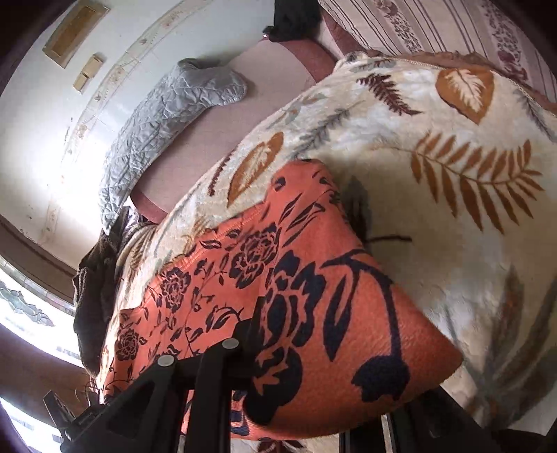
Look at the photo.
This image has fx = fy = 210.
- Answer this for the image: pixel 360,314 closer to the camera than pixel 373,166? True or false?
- True
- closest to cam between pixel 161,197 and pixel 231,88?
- Pixel 231,88
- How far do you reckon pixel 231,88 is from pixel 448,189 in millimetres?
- 536 mm
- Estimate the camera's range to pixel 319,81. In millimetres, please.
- 469 mm
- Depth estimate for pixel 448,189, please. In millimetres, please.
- 136 mm
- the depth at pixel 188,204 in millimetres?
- 490 mm
